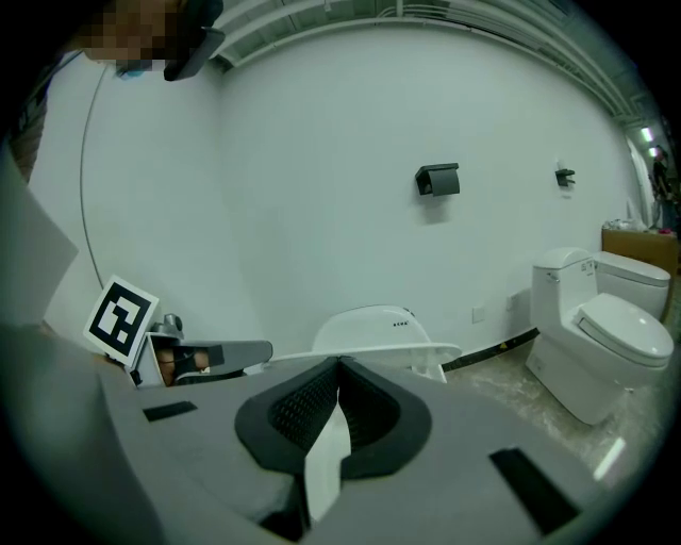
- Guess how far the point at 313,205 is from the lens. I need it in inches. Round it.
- Depth: 29 in.
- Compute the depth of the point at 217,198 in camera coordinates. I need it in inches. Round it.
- The camera is 31 in from the point at 217,198.
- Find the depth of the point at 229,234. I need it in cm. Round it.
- 85 cm, roughly.
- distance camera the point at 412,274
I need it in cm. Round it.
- Looks like 73 cm.
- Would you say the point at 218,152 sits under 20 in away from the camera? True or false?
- False
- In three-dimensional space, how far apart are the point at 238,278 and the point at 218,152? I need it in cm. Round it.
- That's roughly 86 cm.
